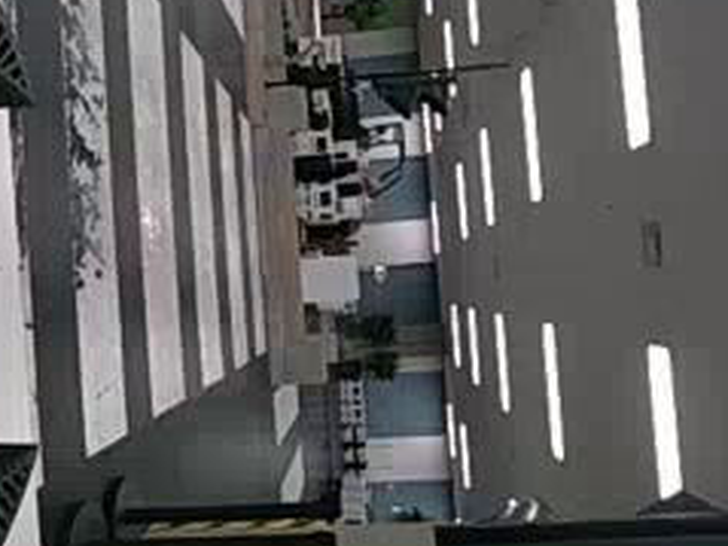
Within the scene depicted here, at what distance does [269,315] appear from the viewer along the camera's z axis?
21.725 feet

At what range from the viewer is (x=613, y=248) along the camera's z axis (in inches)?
183.45

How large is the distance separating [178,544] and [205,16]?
3.833m

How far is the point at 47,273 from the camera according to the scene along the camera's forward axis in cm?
207.9

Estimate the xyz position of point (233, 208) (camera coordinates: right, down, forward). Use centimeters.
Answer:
(-105.8, -51.3, 521.1)

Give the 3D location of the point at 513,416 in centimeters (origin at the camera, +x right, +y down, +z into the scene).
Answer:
(174.5, 172.0, 826.7)

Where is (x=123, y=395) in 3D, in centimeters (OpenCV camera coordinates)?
(-101.5, 51.5, 267.7)

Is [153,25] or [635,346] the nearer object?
[153,25]

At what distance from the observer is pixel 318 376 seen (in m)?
6.702

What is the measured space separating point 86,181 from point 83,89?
0.373 meters

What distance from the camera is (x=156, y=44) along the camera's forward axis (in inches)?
137.76

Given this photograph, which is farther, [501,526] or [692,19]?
[692,19]

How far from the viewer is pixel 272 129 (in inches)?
270.16

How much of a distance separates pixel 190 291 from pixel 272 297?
2.977 m

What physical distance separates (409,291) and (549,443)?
792.0cm

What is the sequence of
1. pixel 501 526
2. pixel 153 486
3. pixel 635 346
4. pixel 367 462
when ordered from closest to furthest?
pixel 501 526 → pixel 153 486 → pixel 635 346 → pixel 367 462

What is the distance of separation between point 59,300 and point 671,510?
188.3 cm

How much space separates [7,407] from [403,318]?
1391.3 cm

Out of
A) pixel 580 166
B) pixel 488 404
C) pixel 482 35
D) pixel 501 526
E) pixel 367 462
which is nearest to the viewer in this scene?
pixel 501 526

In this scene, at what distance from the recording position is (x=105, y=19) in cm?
276.4

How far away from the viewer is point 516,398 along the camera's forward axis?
7960mm

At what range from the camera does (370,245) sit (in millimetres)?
14500

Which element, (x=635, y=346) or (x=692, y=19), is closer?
(x=692, y=19)
